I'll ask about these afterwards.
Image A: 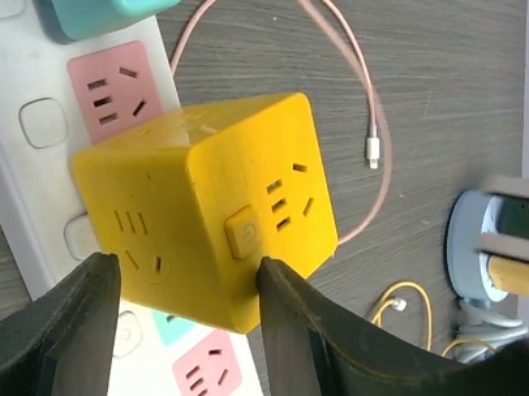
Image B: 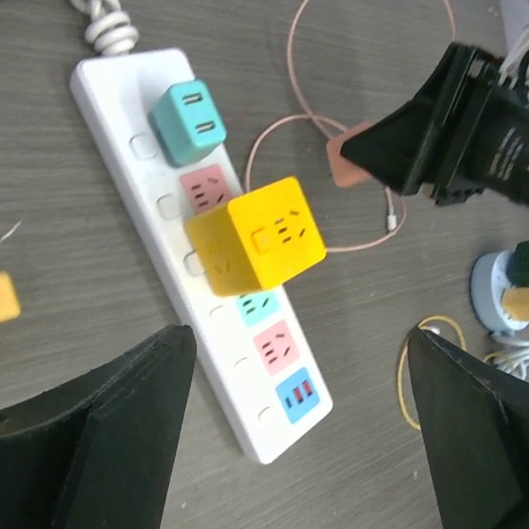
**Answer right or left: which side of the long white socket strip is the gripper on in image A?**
right

